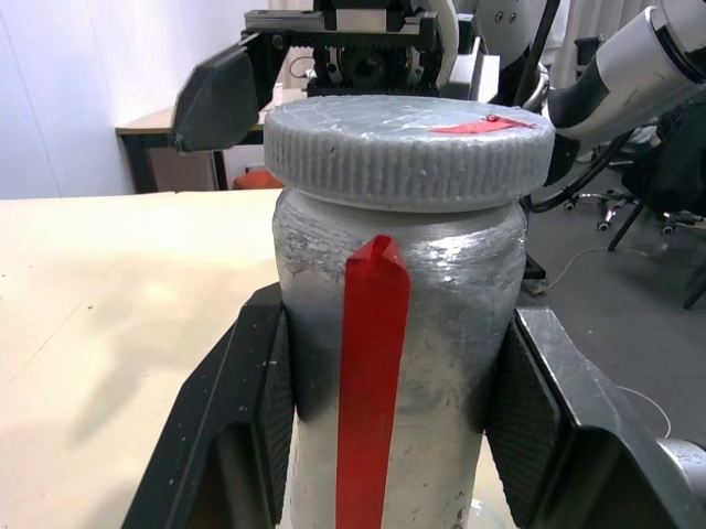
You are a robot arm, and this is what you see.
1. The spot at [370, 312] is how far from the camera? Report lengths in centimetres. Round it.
6 centimetres
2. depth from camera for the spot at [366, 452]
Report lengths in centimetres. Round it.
7 centimetres
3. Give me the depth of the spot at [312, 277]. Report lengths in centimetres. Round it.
7 centimetres
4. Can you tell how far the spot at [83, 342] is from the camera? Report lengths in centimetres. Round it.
38 centimetres
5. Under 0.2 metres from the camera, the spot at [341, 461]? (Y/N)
Y
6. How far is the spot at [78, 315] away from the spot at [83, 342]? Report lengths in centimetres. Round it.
5 centimetres
